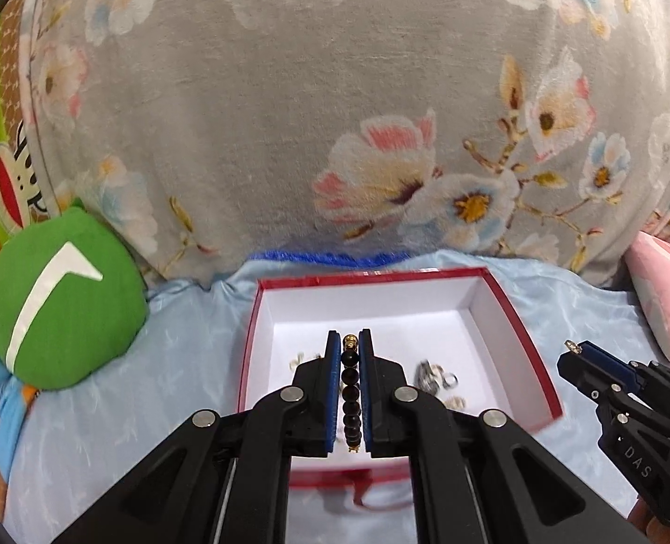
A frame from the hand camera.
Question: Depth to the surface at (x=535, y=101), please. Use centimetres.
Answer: 28.7cm

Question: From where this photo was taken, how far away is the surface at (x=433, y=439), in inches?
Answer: 2.3in

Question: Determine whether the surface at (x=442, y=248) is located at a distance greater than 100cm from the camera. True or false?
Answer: false

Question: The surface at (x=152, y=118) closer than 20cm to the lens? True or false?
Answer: false

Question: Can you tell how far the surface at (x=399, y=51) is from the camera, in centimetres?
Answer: 26.0cm

